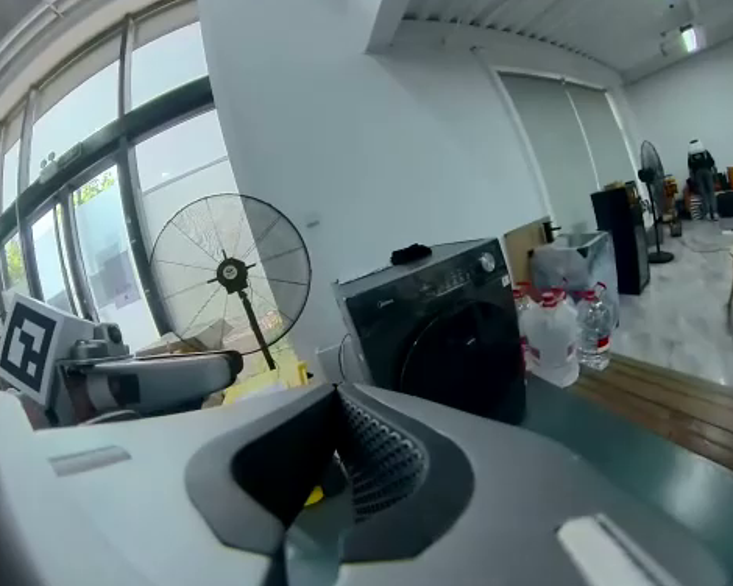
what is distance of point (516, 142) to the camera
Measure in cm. 170.6 cm
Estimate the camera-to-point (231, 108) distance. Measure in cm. 114.1 cm
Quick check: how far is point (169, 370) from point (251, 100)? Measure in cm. 182.1 cm
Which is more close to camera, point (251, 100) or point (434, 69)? point (251, 100)
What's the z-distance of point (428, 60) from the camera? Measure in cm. 142.2 cm
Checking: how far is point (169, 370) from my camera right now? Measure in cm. 12.0 cm
